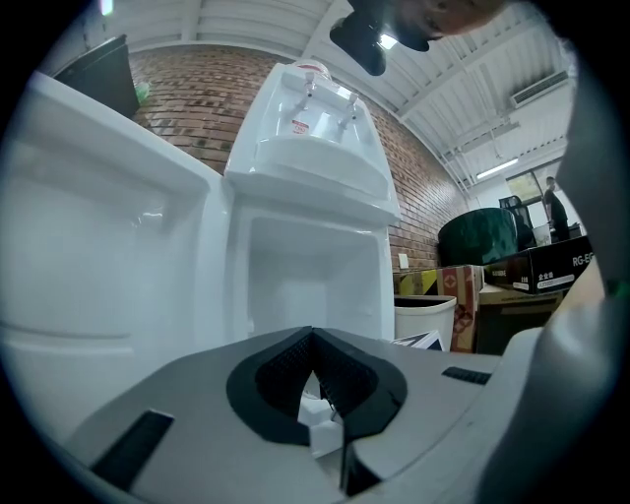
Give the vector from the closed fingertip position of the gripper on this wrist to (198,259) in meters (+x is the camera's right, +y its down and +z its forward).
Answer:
(-0.119, -0.043, 0.008)

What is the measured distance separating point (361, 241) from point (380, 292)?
0.341 ft

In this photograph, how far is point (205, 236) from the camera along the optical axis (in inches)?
5.01

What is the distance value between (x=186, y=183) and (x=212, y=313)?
5.16 inches

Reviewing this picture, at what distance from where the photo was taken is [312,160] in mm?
175

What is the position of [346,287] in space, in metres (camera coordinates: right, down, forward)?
(0.071, 0.096, 0.345)

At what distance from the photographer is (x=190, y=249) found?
0.12m

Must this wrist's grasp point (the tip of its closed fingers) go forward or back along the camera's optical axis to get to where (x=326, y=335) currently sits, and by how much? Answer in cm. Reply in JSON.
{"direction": "back", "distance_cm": 2.3}

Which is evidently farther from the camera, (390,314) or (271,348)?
(390,314)

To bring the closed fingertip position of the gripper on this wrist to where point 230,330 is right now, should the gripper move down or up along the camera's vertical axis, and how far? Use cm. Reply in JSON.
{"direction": "down", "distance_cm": 3.7}

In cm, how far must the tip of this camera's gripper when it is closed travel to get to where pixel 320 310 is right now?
27.7

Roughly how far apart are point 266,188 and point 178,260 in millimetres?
126

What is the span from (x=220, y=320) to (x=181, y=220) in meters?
0.11

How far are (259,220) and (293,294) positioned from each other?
22.1cm

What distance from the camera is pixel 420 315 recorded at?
0.26 m

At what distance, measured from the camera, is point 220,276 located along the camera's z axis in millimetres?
135

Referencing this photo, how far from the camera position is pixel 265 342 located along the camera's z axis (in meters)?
0.07

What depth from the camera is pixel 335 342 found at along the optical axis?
0.251ft

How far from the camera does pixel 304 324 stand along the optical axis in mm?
340

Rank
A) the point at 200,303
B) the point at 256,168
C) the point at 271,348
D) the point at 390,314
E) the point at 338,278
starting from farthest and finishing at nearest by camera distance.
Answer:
the point at 338,278 → the point at 390,314 → the point at 256,168 → the point at 200,303 → the point at 271,348

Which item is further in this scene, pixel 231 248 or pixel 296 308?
pixel 296 308

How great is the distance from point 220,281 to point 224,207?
0.267 ft

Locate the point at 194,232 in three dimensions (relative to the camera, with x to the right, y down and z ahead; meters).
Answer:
(-0.122, -0.015, 0.124)

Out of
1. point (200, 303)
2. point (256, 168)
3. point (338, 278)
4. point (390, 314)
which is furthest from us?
point (338, 278)

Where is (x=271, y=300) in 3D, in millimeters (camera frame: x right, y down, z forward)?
(-103, 122, 323)

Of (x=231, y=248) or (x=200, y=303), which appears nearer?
(x=200, y=303)

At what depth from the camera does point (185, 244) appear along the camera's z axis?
0.12 metres
